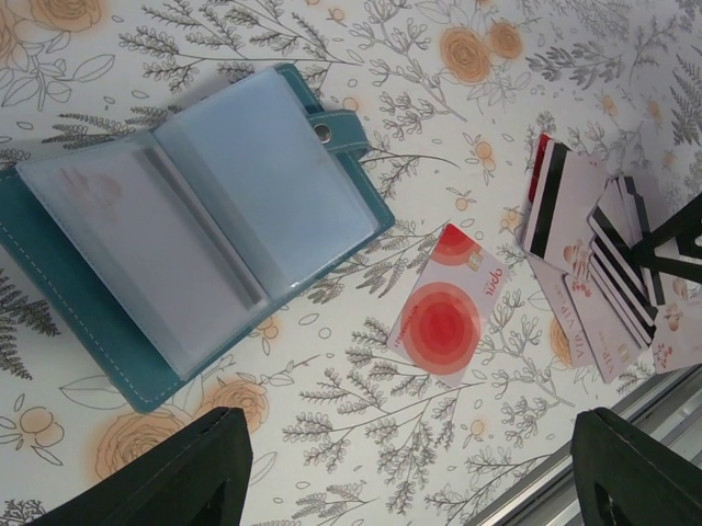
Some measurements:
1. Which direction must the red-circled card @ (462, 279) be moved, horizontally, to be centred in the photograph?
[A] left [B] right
A
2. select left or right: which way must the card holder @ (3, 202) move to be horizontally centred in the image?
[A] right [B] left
A
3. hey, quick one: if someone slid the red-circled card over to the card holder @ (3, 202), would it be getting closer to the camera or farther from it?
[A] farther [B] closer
B
